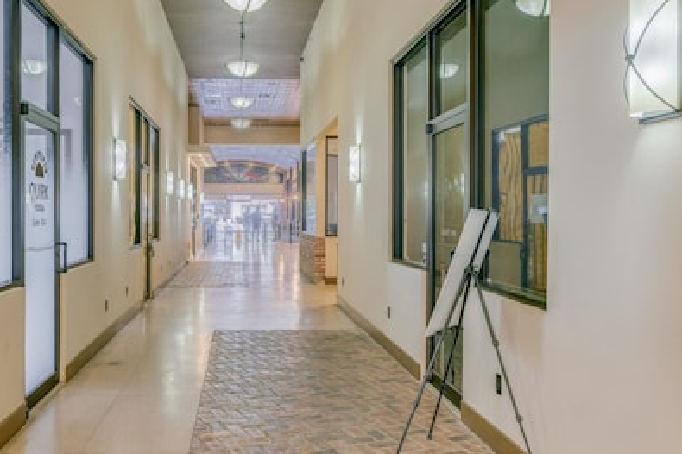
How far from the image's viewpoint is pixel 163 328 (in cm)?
700

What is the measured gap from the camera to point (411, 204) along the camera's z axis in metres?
5.76

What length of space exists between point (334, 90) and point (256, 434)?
6.60 m

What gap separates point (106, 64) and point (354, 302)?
4113 millimetres

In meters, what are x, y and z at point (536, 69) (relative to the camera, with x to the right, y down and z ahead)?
(1.05, -0.86, 3.42)

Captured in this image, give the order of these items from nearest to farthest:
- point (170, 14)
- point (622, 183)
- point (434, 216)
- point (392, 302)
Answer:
1. point (622, 183)
2. point (434, 216)
3. point (392, 302)
4. point (170, 14)

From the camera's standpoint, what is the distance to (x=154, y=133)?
9955 millimetres

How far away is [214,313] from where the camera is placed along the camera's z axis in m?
8.21

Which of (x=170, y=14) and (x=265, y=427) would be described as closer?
(x=265, y=427)

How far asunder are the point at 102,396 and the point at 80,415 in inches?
16.5

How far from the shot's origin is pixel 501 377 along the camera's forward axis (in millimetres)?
3577

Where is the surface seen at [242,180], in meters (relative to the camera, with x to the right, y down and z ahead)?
(-6.63, -3.11, 39.53)

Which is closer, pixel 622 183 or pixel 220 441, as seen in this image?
pixel 622 183

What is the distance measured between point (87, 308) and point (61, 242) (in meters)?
1.00

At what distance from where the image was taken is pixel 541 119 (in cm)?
337

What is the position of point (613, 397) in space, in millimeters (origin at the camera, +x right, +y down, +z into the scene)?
(1081, 687, 2554)

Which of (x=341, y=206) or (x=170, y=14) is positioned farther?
(x=170, y=14)

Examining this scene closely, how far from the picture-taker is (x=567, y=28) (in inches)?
115

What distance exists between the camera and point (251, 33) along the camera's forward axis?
39.1 ft

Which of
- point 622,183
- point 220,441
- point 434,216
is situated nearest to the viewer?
point 622,183

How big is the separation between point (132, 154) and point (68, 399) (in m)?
4.27

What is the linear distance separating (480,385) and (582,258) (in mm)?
1402

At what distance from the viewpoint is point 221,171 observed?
130 feet
